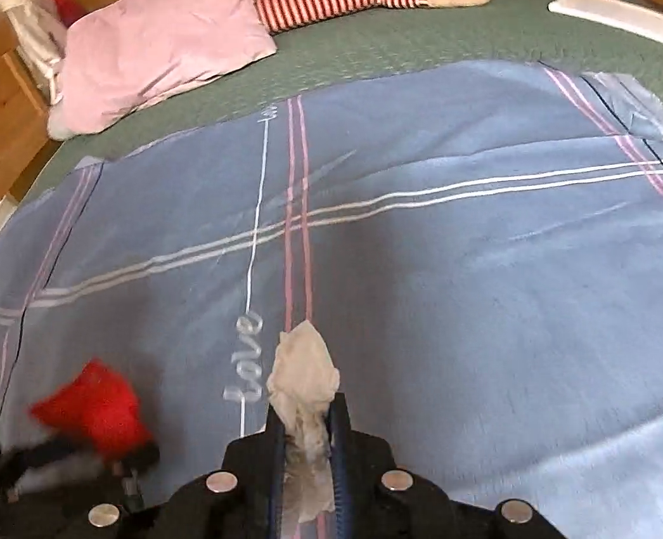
What distance separates the pink pillow at x=163, y=49 from the green bed cover at x=442, y=36? Reply in plain English.
That's roughly 21.6 inches.
dist the crumpled white tissue at x=305, y=378 to the blanket at x=506, y=290? Reply in plain English.
Somewhere around 6.7 inches.
What is the distance between the camera and the pink pillow at x=163, y=49? Reply in plain English.
I'd estimate 26.3 inches.
